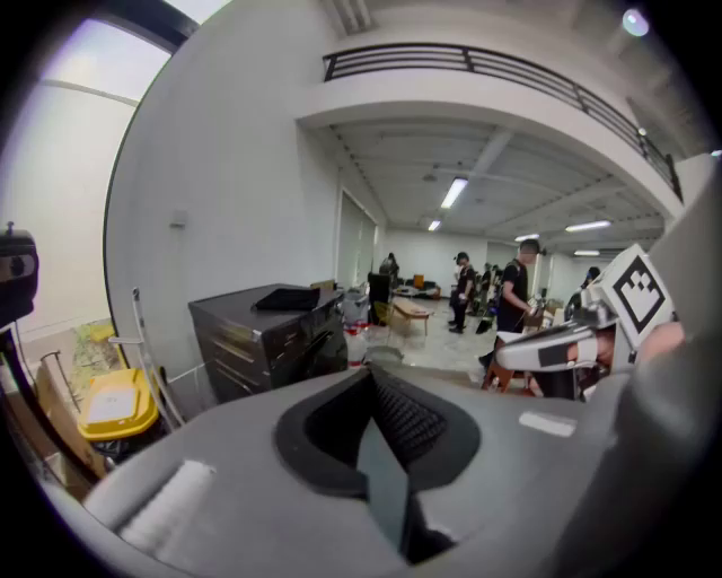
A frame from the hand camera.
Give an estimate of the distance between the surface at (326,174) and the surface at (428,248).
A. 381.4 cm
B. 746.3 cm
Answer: A
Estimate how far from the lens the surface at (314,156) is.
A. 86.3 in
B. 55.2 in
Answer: B
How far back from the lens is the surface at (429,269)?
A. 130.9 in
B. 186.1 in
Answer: B
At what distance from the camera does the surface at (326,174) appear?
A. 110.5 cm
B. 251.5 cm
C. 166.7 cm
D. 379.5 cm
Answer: C
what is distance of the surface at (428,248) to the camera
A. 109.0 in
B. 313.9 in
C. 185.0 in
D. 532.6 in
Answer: C
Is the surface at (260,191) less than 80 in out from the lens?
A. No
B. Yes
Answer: B
